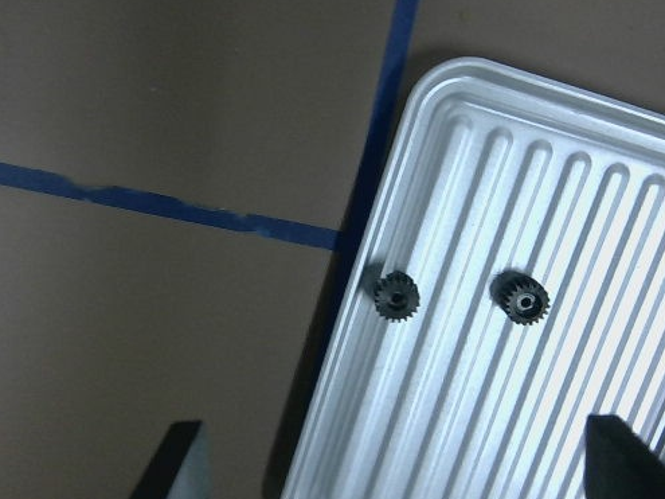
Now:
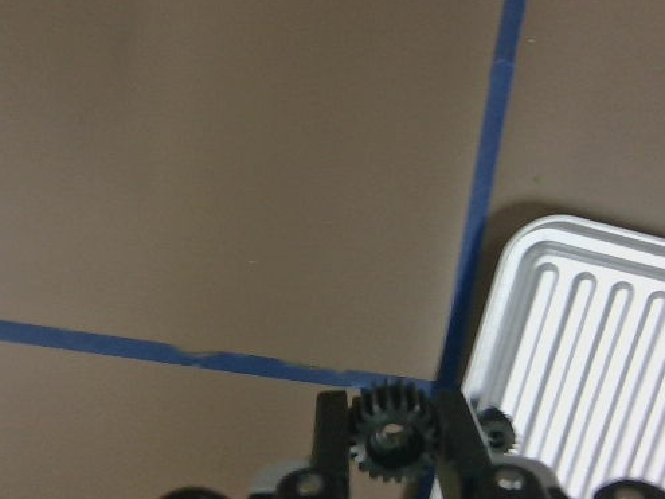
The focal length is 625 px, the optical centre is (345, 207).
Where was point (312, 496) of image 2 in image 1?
on the gripper
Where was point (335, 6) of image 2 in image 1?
out of view
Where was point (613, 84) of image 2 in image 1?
out of view
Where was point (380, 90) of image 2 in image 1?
out of view
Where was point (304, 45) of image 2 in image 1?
out of view
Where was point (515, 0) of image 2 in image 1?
out of view
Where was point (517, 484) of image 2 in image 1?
on the gripper
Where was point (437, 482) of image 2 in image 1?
on the gripper
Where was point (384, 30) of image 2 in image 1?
out of view
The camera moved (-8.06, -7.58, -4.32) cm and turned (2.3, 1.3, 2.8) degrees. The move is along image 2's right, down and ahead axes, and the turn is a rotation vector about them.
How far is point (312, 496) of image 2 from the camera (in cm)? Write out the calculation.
Match in image 1: it moves with the camera, so can't triangulate
Depth ≈ 11.1 cm
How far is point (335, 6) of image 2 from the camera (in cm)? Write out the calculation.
Match in image 1: out of view, so can't triangulate
Depth ≈ 28.0 cm
